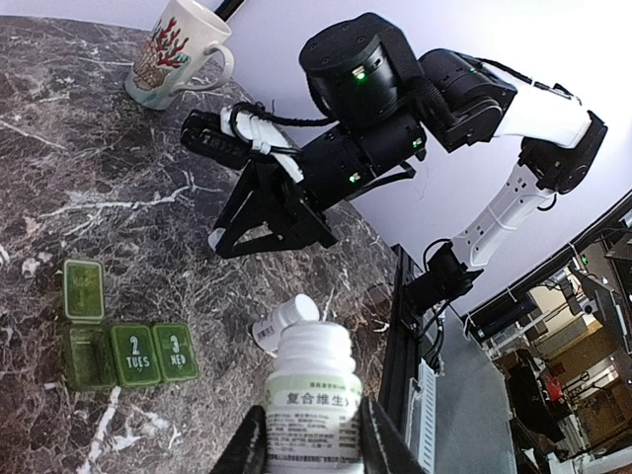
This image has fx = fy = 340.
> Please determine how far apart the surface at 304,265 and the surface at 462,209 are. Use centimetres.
49.4 centimeters
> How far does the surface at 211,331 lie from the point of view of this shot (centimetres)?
26.8 centimeters
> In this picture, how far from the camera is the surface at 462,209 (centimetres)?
74.8 centimeters
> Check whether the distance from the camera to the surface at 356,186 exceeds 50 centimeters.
no
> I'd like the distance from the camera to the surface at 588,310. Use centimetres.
72.7 centimeters
